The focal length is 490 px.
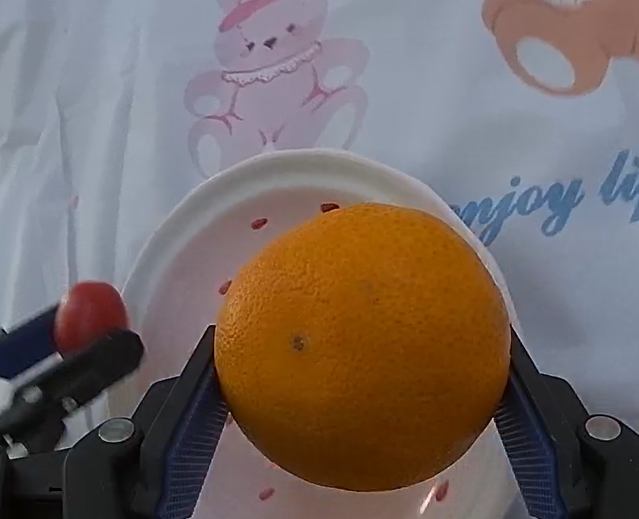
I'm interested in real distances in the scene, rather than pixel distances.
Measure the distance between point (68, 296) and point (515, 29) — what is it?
0.213 metres

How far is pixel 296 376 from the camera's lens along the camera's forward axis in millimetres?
89

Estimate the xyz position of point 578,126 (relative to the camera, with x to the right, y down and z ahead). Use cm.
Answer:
(9.5, -4.8, 15.8)

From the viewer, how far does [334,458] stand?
8.9 centimetres

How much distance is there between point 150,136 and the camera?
27.2 cm

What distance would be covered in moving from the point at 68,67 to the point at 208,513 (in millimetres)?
335

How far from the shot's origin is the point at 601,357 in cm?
14.2

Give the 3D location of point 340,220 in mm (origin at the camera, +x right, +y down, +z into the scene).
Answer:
(4, -8, 100)

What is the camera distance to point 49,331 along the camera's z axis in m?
0.182

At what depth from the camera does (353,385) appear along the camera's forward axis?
0.086 m

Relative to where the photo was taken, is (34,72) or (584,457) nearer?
(584,457)

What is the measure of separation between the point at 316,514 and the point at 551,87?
0.200 meters

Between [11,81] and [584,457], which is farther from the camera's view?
[11,81]

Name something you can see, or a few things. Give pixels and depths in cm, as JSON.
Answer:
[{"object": "orange", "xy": [364, 344], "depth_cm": 8.6}]

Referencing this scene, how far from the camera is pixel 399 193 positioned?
18.1cm

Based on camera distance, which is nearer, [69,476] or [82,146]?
[69,476]

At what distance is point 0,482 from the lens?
64mm

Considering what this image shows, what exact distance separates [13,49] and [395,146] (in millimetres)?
377
